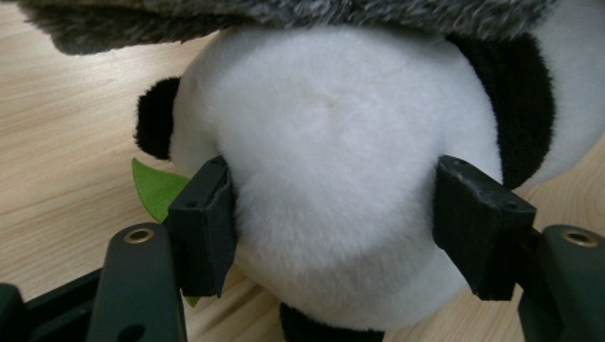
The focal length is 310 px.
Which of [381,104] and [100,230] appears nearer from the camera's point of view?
[381,104]

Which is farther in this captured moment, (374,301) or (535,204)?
(535,204)

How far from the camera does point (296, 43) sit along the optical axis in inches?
3.23

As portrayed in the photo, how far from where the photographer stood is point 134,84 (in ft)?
0.667

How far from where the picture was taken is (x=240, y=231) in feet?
0.260

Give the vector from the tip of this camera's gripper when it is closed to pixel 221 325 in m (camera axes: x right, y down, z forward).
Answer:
(-0.045, 0.066, 0.024)

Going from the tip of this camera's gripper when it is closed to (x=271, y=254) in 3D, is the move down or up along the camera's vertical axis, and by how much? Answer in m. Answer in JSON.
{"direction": "down", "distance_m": 0.018}

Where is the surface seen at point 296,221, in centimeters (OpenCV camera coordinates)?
(-0.2, 1.2, 7.2)

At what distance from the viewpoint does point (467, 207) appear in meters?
0.068

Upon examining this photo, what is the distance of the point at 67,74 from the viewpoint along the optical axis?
0.194 meters

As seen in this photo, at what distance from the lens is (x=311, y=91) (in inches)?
3.02

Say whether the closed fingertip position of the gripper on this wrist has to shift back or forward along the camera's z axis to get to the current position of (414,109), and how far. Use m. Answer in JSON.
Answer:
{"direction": "back", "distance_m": 0.031}

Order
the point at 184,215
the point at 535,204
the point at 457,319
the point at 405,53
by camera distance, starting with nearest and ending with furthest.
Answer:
the point at 184,215 < the point at 405,53 < the point at 457,319 < the point at 535,204

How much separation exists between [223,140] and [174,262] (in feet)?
0.113

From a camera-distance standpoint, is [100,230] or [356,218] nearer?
[356,218]

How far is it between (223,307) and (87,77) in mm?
169

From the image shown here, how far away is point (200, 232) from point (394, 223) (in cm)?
4.5

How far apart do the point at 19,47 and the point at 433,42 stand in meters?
0.248

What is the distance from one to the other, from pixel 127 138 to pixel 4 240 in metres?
0.071

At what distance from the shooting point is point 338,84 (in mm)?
78

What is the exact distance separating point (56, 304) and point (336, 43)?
3.30 inches

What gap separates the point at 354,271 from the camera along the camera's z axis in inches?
2.97

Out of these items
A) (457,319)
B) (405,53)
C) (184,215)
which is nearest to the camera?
(184,215)

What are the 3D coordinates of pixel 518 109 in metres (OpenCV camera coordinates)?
(0.077, -0.022, 0.109)

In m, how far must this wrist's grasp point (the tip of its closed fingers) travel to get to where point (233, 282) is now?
0.075

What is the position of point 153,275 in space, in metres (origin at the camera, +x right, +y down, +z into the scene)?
(-0.027, 0.019, 0.055)

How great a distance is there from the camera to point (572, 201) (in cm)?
24.7
